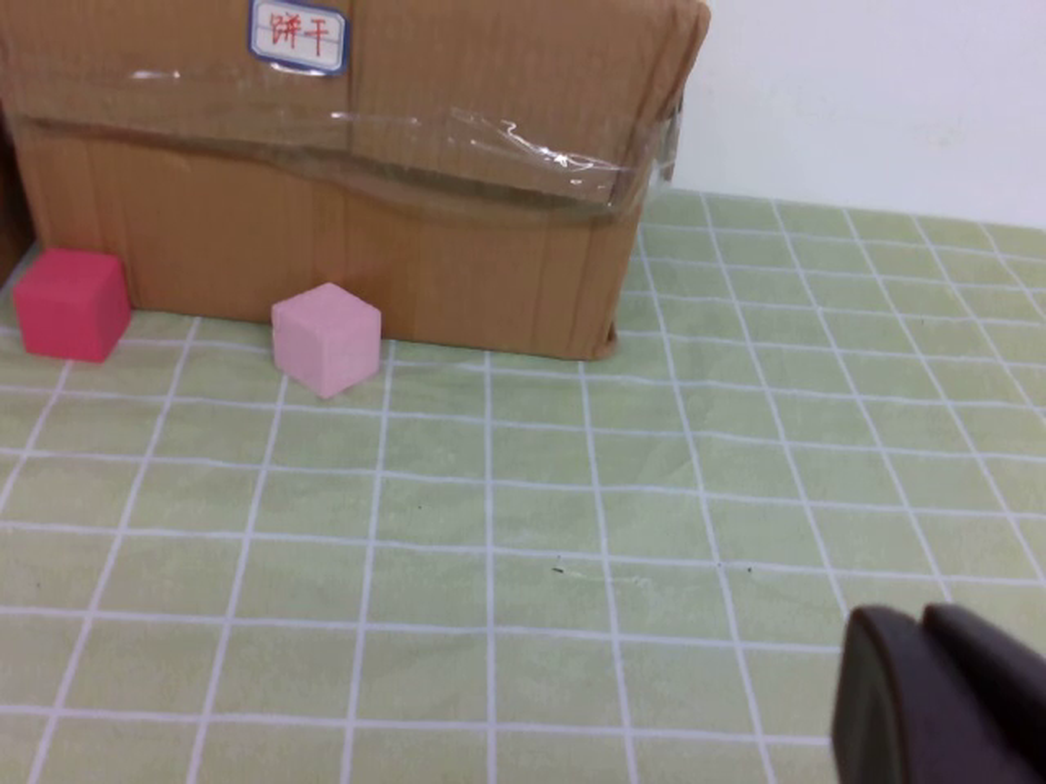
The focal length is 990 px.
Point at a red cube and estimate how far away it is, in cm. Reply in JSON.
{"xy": [71, 301], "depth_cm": 45.3}
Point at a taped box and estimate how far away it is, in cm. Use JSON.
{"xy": [448, 159], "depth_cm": 44.4}
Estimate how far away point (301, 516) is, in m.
0.423
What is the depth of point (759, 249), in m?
0.663
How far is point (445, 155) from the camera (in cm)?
44.3
